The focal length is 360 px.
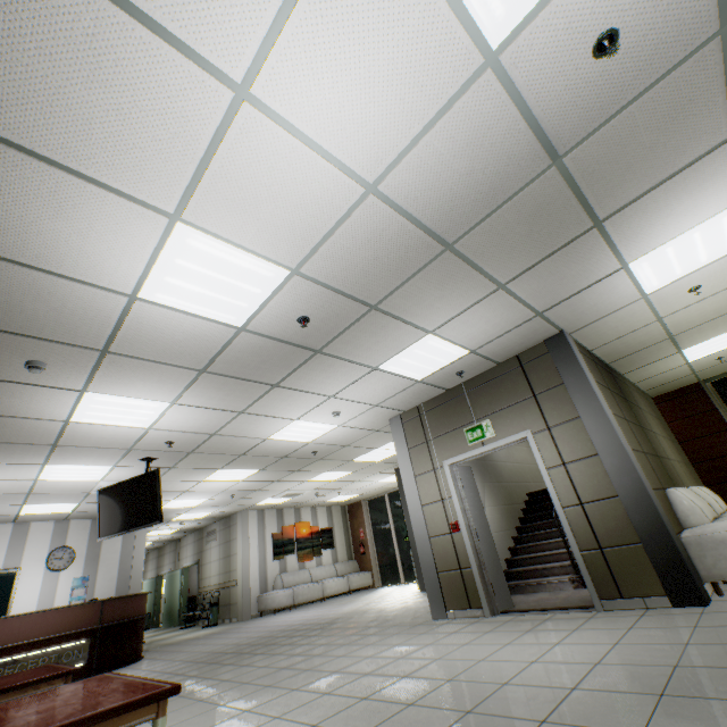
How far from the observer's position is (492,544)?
5.71 m

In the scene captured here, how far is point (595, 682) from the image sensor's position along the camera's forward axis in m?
2.40

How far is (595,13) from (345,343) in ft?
10.9

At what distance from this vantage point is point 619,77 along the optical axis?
2.27m

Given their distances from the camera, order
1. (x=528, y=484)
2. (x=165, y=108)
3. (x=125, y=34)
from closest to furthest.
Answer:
(x=125, y=34), (x=165, y=108), (x=528, y=484)

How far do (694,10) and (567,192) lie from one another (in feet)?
3.70

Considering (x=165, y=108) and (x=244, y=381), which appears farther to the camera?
(x=244, y=381)

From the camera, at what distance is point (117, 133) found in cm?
206

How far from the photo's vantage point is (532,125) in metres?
2.46

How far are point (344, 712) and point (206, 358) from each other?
3475 mm

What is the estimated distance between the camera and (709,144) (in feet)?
9.26

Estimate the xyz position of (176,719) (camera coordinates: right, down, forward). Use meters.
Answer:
(-1.71, 3.25, 3.32)

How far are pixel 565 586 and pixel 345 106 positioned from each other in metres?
7.20

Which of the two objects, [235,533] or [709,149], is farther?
[235,533]

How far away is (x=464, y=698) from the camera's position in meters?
2.56

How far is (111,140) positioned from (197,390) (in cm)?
325

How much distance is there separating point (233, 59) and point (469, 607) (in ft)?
21.3

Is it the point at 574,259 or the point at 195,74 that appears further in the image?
the point at 574,259

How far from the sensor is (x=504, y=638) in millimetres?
3809

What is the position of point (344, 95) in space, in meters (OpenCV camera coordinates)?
(-0.11, -1.54, 2.09)

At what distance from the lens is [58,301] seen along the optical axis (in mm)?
3062

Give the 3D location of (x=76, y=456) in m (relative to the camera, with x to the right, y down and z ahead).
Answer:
(-4.76, 1.54, 6.03)

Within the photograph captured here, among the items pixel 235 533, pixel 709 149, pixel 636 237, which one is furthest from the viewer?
pixel 235 533
